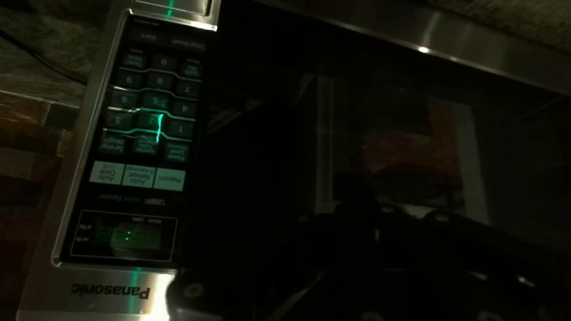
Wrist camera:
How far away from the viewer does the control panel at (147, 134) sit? 24.4 cm
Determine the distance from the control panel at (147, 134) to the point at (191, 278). 18.0 cm
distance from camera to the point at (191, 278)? 9.0 cm
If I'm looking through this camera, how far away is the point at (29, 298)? 19.8 cm
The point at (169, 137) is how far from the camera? 24.7 cm
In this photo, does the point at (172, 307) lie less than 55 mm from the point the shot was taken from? no
